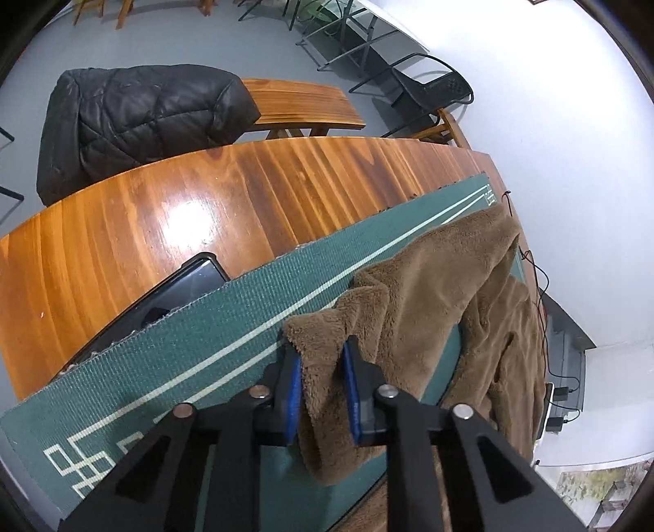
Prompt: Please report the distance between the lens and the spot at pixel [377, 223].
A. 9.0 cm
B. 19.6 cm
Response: B.

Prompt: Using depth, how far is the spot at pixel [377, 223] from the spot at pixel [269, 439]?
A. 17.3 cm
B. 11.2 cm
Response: A.

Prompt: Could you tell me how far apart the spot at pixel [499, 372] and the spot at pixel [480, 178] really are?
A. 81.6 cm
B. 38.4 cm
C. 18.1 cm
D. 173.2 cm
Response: B.

